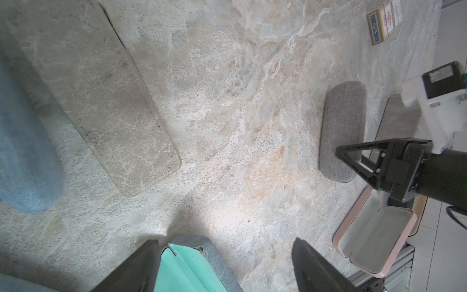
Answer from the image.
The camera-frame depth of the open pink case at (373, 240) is 36 cm.
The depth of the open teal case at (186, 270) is 22 cm.
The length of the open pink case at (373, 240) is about 16 cm.
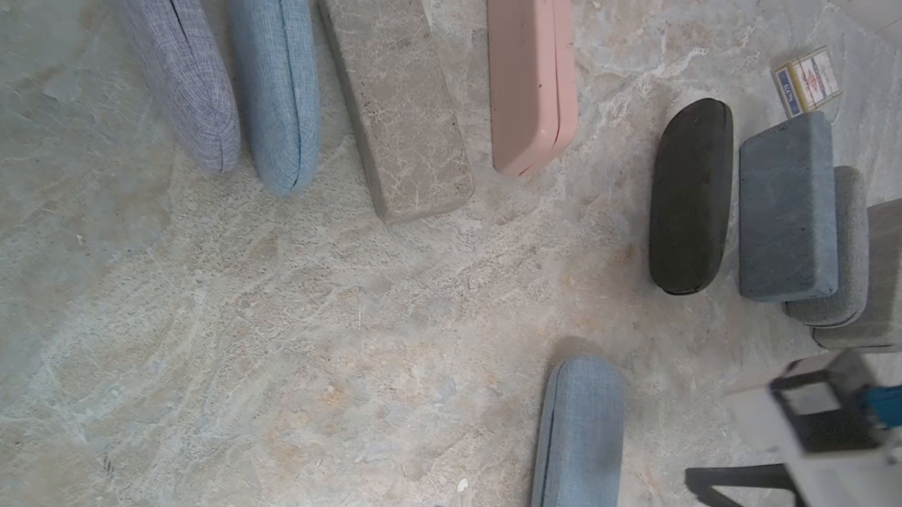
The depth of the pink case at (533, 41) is 26 cm.
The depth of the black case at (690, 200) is 34 cm.
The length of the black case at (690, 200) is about 16 cm.
